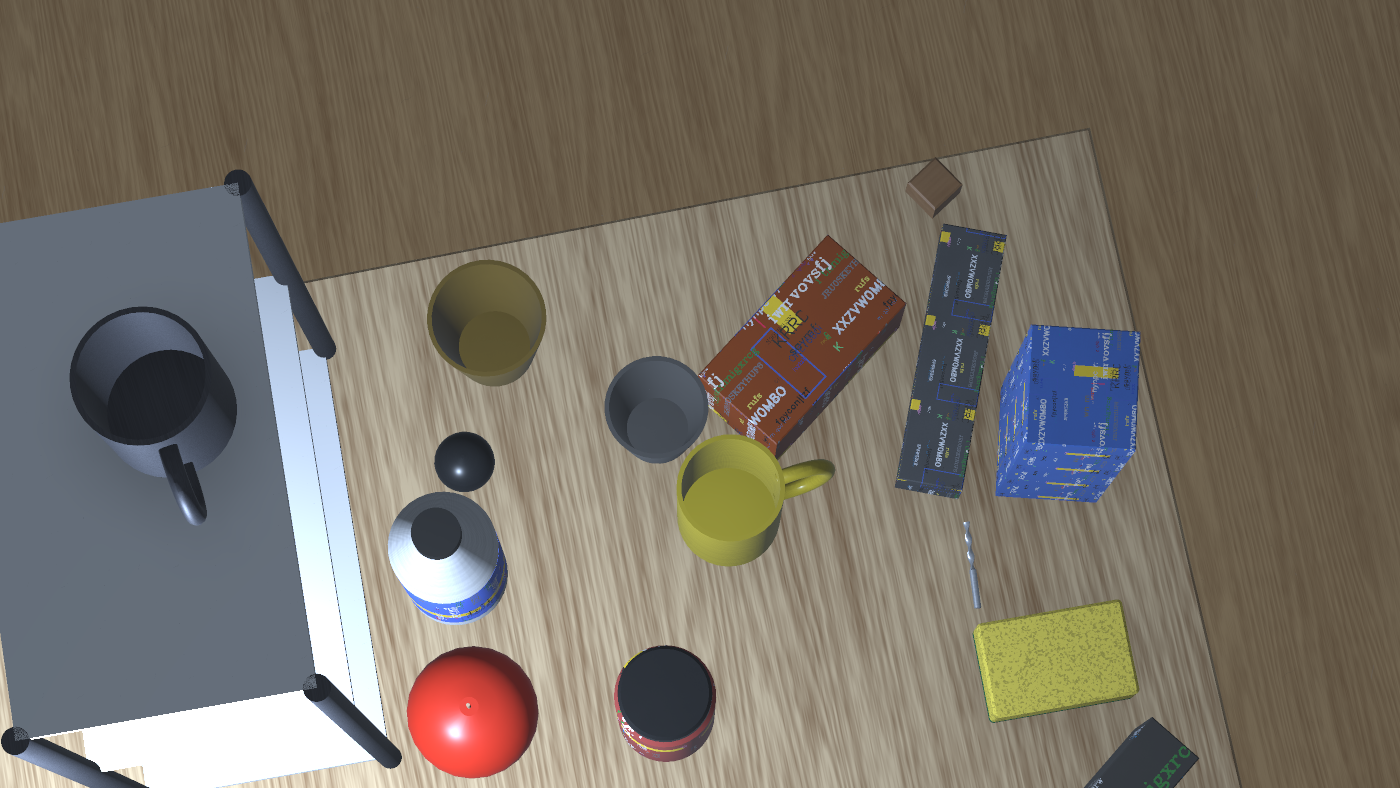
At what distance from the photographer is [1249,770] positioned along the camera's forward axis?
2906 millimetres

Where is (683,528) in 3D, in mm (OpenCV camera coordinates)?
(-11, 86, 2162)

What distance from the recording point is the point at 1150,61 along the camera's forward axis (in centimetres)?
302.4

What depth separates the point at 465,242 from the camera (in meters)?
2.990

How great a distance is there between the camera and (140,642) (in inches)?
69.07

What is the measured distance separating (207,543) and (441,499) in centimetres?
32.5

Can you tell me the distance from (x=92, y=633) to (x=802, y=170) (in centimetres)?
135.3

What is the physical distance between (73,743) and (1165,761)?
70.1cm

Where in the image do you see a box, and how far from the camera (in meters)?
[950, 361], 2.198 meters

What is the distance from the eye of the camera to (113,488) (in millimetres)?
1769

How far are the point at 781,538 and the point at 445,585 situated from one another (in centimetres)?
25.8

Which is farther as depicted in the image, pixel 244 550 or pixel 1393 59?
pixel 1393 59

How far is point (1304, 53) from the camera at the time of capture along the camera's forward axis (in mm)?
3026

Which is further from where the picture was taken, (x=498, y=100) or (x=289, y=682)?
(x=498, y=100)

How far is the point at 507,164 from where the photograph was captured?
3.004m

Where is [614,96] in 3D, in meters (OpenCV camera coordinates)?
(-0.076, -0.266, 3.016)

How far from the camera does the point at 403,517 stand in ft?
6.805

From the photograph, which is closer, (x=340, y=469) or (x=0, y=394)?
(x=0, y=394)
